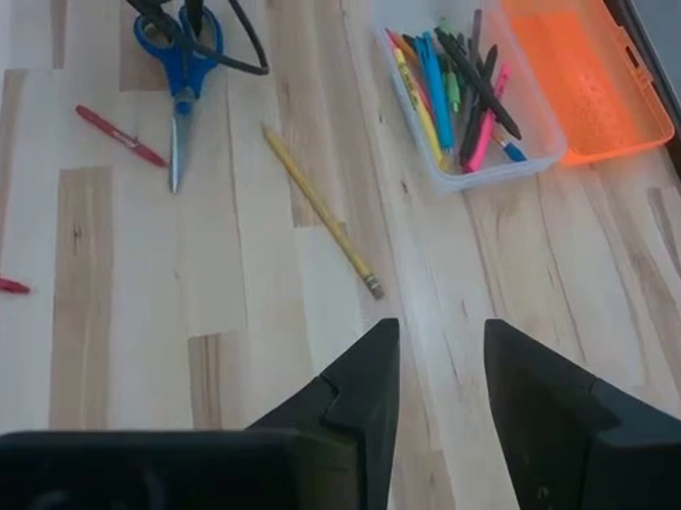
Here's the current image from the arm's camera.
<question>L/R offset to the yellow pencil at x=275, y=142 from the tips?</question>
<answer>0.120 m left.</answer>
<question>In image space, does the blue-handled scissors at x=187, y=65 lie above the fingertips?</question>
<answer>Yes.</answer>
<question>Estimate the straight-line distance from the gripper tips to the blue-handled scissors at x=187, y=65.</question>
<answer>~0.396 m.</answer>
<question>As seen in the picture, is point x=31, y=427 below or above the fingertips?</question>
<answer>Below.</answer>
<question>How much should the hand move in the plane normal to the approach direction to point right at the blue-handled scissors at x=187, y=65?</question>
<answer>0.195 m left; 0.073 m up.</answer>
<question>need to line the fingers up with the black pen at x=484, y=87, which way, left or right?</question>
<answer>Right.</answer>
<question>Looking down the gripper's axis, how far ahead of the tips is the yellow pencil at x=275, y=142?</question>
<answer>~0.320 m.</answer>
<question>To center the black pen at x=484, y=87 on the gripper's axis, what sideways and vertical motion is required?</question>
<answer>0.071 m right; 0.055 m up.</answer>
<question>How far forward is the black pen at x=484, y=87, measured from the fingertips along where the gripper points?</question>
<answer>~0.377 m.</answer>
